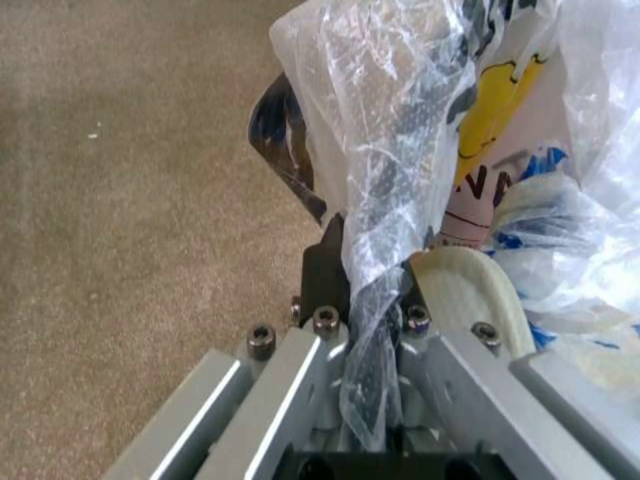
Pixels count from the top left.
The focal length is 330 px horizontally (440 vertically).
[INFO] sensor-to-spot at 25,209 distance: 39.6 cm
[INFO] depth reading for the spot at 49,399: 30.1 cm
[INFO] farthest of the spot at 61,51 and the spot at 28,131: the spot at 61,51
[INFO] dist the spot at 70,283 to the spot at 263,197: 23.7 cm
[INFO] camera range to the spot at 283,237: 43.2 cm
